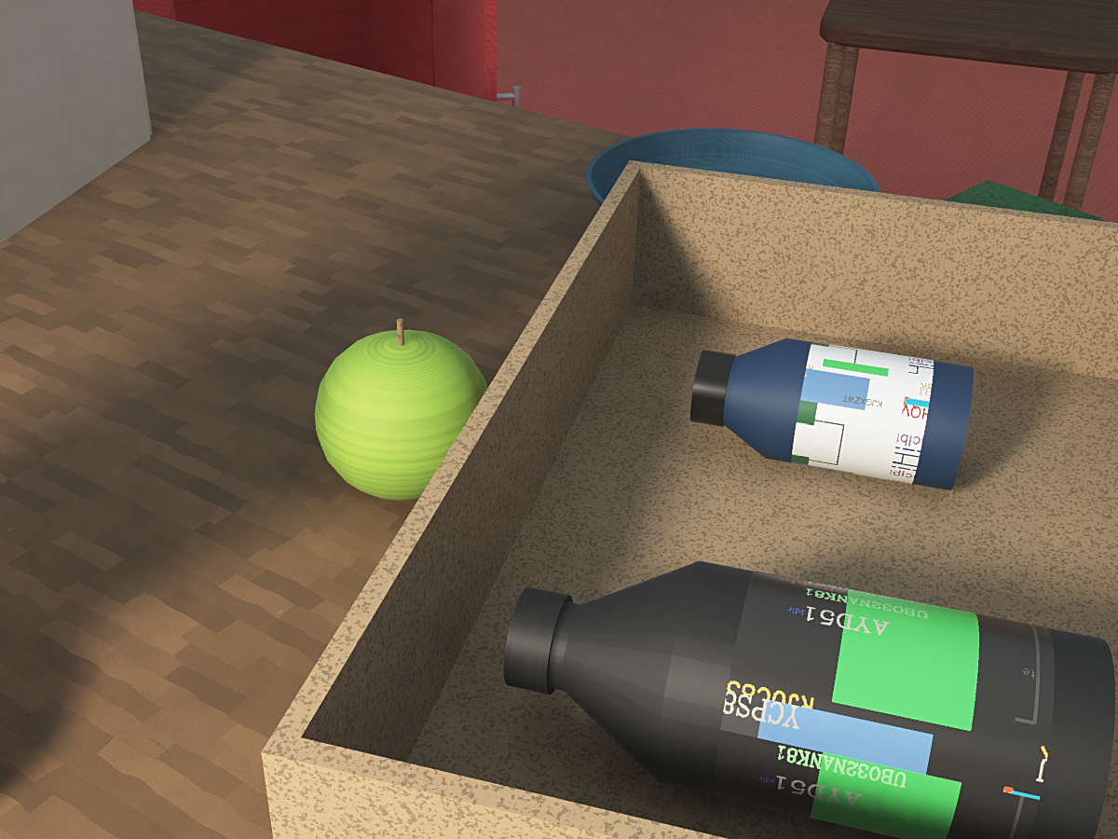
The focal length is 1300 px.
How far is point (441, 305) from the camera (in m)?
0.64
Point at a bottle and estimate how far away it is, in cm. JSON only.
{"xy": [840, 408], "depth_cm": 49.5}
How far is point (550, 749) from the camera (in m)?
0.40
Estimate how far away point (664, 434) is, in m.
0.55
